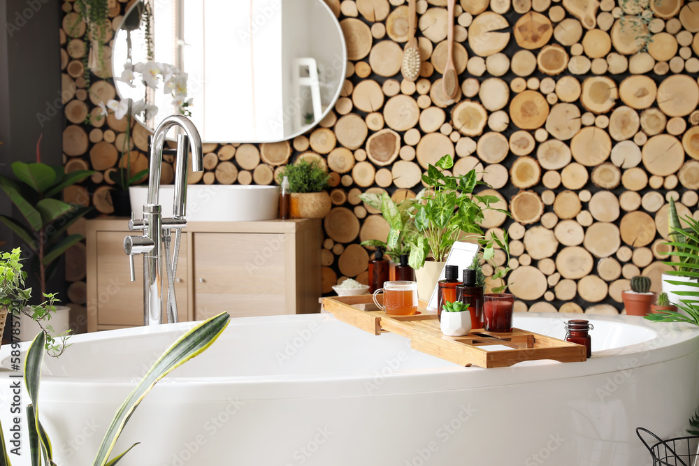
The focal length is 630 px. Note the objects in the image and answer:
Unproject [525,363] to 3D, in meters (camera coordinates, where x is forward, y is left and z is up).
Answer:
(1.42, -0.40, -0.30)

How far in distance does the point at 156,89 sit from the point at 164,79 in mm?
398

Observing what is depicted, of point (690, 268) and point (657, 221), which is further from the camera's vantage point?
point (657, 221)

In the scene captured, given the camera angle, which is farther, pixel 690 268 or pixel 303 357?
pixel 690 268

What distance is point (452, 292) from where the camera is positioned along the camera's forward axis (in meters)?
1.65

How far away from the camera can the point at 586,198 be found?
302cm

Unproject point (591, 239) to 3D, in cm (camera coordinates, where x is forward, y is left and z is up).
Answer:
(303, -117, -3)

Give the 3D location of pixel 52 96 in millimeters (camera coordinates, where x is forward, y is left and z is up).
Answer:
(3035, 1444, 665)

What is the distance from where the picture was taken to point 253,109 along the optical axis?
3.23m

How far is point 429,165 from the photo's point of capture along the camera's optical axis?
6.82 ft

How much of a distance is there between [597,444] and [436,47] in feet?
7.08

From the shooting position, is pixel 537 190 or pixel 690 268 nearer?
pixel 690 268

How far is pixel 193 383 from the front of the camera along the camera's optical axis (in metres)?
1.27

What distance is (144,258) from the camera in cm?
170

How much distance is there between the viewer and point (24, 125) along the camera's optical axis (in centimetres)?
280

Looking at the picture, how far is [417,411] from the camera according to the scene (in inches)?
52.2

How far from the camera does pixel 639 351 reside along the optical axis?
1.53 m

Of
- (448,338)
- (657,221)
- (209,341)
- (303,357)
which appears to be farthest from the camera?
(657,221)

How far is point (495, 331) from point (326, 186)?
70.1 inches

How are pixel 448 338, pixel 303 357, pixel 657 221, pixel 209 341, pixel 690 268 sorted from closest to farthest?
pixel 209 341
pixel 448 338
pixel 303 357
pixel 690 268
pixel 657 221

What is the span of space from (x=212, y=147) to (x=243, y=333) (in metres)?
1.64

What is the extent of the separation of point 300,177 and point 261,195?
0.27 metres

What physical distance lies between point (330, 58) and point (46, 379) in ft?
7.42
